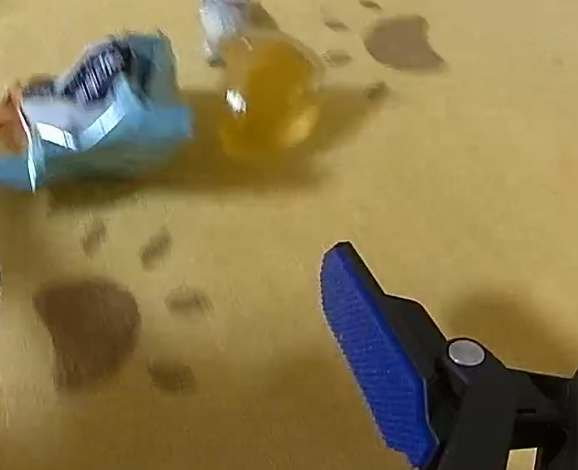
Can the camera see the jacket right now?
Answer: no
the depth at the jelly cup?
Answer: Close to 18.6 centimeters.
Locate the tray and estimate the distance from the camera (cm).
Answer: I can't see the tray here.
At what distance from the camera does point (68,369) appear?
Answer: It's 15.8 centimeters away.
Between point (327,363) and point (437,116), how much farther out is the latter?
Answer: Estimated 4.7 centimeters.
